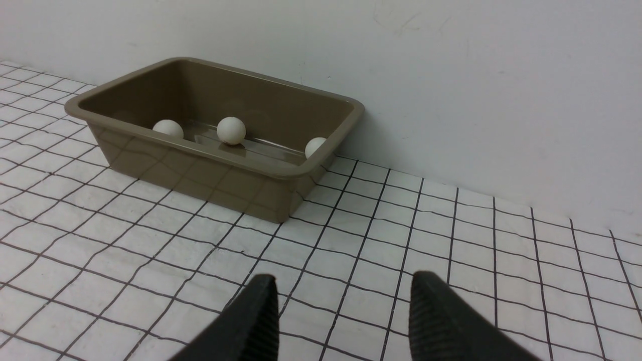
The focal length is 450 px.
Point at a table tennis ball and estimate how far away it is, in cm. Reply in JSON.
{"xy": [230, 129], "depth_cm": 64.1}
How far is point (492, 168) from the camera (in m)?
0.604
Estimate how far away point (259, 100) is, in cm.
65.9
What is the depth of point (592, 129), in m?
0.539
